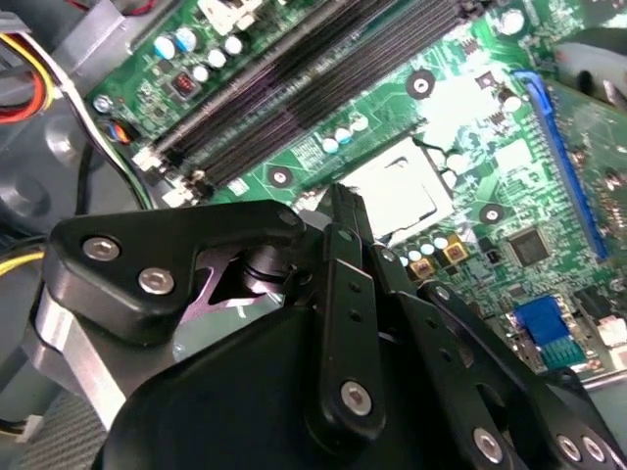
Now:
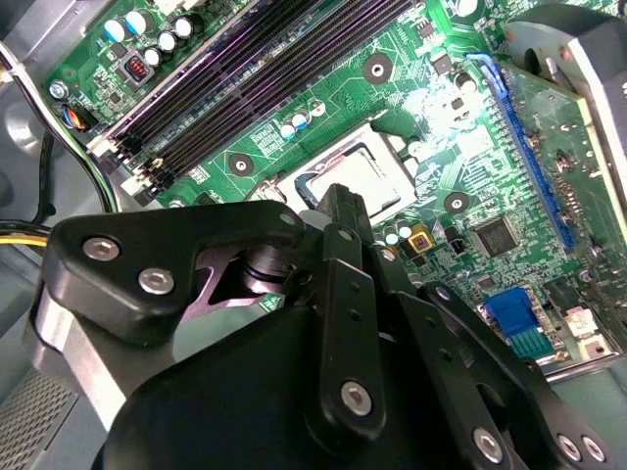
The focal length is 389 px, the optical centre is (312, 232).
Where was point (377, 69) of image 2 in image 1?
[421, 84]
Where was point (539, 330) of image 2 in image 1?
[570, 338]
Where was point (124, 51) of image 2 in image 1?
[170, 67]
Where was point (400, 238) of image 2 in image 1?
[435, 248]
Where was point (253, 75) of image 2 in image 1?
[298, 91]
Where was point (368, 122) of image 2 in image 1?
[410, 136]
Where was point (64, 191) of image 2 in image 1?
[100, 201]
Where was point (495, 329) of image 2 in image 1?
[524, 336]
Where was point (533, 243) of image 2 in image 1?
[565, 253]
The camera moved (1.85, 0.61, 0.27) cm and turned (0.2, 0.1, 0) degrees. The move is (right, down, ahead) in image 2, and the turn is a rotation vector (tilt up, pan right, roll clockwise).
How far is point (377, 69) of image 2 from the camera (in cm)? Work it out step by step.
Same point in image 1: (421, 84)
Lens distortion: small
With the camera's turn undone = (421, 84) rotated by (-0.2, -0.1, 0) degrees = (420, 86)
Disparity in x = 420 - 377 = 43 px
Pixels from centre = 420 - 312 = 108 px
Depth = (focal length × move right - pixels from centre × move ahead) / disparity = (389 × 1.85 - 108 × 0.27) / 43 = (719.65 - 29.16) / 43 = 690.49 / 43 = 16.1 cm
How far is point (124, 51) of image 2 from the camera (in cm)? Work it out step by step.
Same point in image 1: (170, 67)
Lens distortion: small
With the camera's turn undone = (170, 67) rotated by (-0.2, -0.1, 0) degrees = (169, 68)
Disparity in x = 169 - 124 = 45 px
Pixels from centre = 169 - 312 = -143 px
Depth = (focal length × move right - pixels from centre × move ahead) / disparity = (389 × 1.85 - (-143) × 0.27) / 45 = (719.65 - (-38.61)) / 45 = 758.26 / 45 = 16.9 cm
